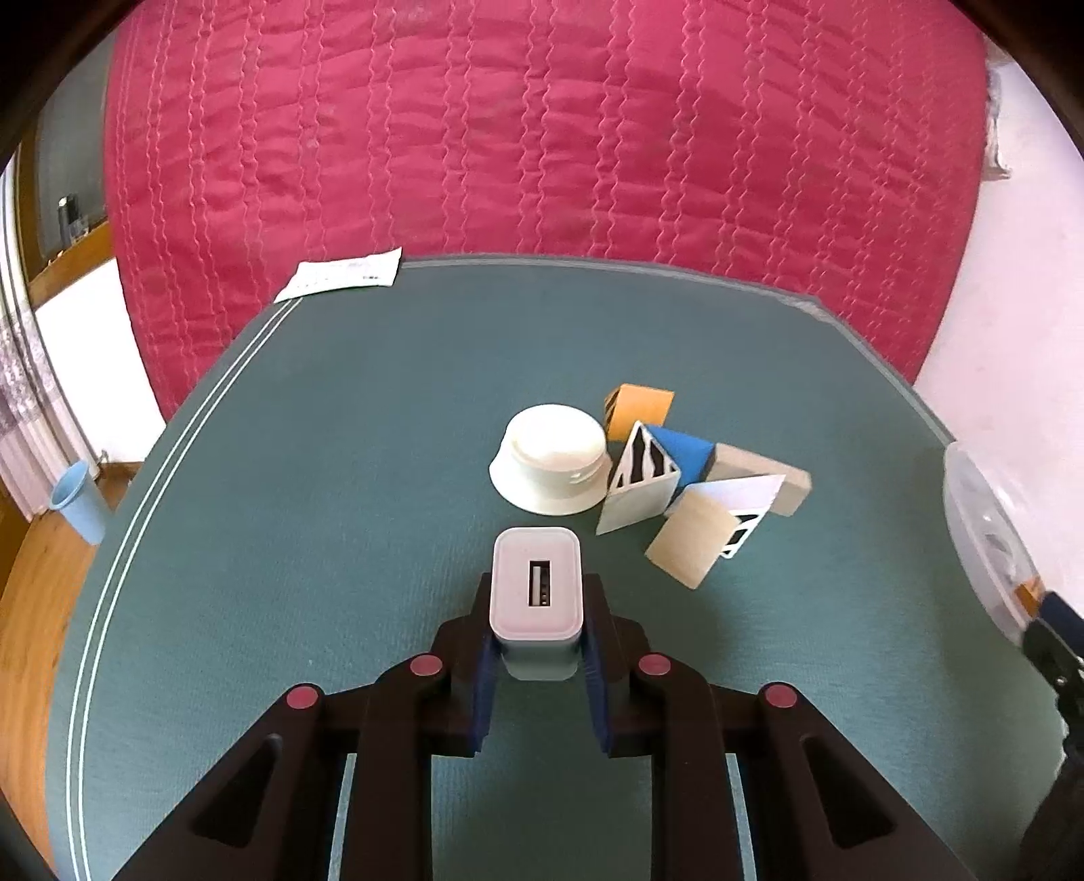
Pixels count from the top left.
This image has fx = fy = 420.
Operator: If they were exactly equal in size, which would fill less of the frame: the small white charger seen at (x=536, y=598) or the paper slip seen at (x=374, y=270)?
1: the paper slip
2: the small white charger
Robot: 1
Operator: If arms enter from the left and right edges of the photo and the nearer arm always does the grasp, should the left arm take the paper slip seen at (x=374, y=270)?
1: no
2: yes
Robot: 2
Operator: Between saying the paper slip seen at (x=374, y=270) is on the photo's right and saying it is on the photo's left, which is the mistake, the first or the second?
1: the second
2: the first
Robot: 2
